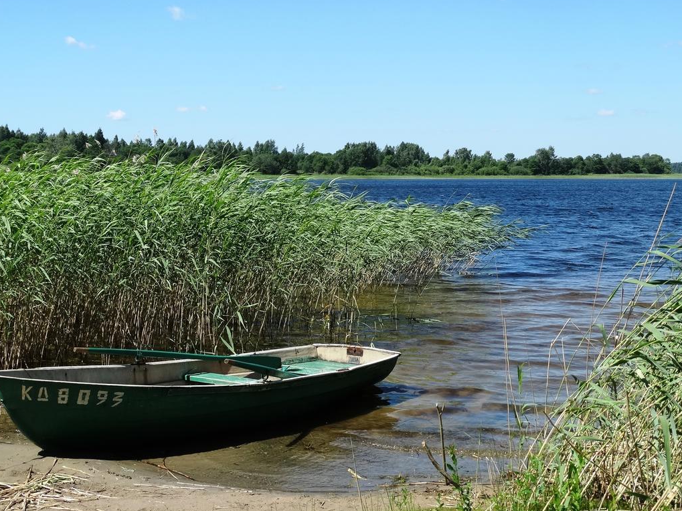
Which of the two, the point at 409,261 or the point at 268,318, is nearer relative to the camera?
the point at 268,318

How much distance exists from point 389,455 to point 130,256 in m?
4.36

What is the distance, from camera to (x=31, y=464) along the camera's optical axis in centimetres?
667

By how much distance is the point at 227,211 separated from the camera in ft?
34.2

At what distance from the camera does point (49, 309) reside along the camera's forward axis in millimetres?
9231

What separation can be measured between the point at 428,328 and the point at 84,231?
737 cm

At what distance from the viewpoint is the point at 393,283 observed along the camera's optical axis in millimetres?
19598

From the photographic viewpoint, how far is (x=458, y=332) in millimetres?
14178

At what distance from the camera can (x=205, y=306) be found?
396 inches

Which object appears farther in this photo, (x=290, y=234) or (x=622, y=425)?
(x=290, y=234)

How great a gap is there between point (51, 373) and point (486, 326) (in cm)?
959

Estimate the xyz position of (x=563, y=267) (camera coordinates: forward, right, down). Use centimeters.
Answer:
(2399, 726, 38)

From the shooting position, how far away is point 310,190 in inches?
531

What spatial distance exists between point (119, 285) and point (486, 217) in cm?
1420

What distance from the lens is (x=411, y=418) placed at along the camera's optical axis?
908 cm

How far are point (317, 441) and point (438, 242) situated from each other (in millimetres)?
11543

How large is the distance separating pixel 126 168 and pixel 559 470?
792cm

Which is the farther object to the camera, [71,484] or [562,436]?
[71,484]

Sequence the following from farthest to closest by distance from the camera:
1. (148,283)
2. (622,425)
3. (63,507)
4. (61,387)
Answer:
(148,283) → (61,387) → (63,507) → (622,425)

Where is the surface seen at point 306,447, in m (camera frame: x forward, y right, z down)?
(7.93, -0.38, 2.09)

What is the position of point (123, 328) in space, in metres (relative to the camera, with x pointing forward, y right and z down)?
(10.01, -3.00, 1.01)

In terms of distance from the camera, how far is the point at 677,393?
4131mm

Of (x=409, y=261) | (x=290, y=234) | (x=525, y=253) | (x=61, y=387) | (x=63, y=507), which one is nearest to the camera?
(x=63, y=507)
